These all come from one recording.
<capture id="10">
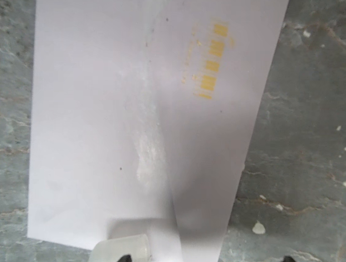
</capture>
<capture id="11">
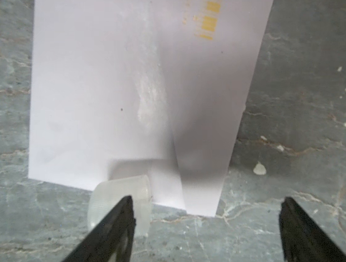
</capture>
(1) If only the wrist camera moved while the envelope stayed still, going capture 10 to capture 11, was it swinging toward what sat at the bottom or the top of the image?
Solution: The bottom
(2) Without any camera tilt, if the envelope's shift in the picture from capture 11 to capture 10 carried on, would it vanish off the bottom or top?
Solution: Bottom
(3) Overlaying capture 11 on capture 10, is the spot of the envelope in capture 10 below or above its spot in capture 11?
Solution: Below
